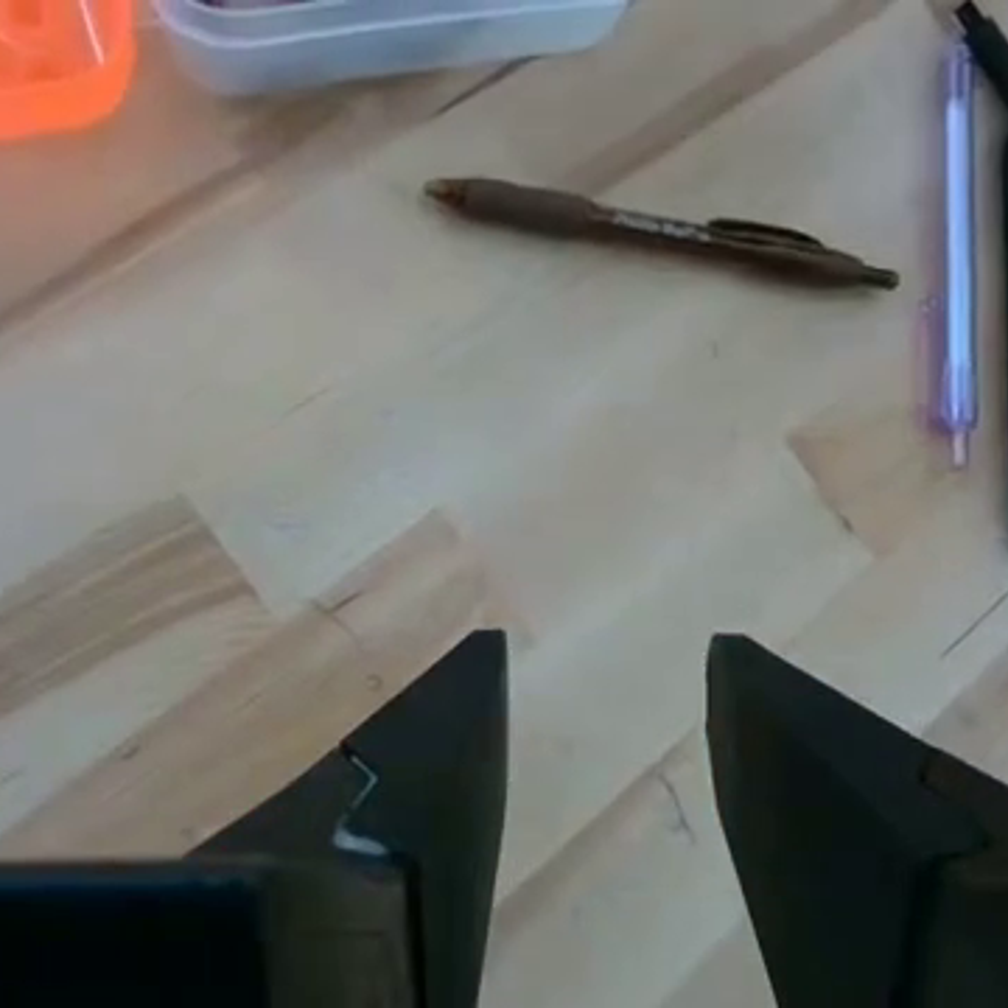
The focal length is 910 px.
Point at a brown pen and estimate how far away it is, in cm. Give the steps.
Position in the image: (659, 231)
Edges: (424, 186), (897, 275)
Size in the image = sqrt((897 - 424)^2 + (275 - 186)^2) = 481 px
Real size: about 14.7 cm
Distance = focal length * real size / size in the image = 910 * 14.7 / 481 = 27.8 cm
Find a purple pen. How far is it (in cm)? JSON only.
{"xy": [956, 253], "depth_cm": 28.7}
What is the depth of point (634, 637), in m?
0.24
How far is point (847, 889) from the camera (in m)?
0.07
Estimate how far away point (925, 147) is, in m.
0.29
